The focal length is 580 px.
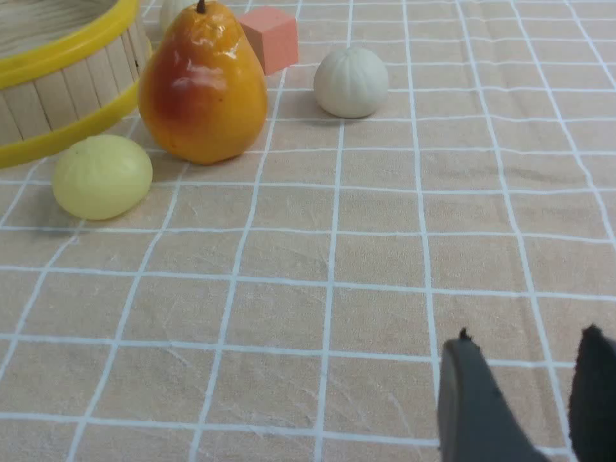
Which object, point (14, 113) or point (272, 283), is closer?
point (272, 283)

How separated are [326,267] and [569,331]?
115 millimetres

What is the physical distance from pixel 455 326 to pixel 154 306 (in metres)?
0.142

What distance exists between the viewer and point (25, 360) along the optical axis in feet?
0.855

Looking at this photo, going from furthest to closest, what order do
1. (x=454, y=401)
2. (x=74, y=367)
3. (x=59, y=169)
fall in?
(x=59, y=169), (x=74, y=367), (x=454, y=401)

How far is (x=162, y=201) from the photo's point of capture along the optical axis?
33.3 centimetres

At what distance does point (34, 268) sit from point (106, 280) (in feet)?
0.135

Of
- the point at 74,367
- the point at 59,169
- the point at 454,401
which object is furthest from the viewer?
the point at 59,169

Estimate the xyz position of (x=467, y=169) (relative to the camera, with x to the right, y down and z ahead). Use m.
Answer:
(0.095, -0.037, 0.352)

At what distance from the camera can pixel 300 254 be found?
0.303m

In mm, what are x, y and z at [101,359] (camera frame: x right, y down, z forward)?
(-92, 58, 258)

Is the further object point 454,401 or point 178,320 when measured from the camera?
point 178,320

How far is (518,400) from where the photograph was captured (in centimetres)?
23.7

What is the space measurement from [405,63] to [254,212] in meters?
0.201

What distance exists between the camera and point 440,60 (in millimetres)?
453

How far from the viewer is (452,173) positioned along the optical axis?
0.350 meters

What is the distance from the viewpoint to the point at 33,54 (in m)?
0.348

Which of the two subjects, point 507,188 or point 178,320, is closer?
point 178,320

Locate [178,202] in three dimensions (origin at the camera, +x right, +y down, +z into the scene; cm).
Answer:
(-7.4, -1.6, 33.1)

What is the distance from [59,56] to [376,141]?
0.664ft

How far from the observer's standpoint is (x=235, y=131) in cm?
34.2

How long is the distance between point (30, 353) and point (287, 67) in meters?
0.289

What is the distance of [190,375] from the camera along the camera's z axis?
25.0 cm
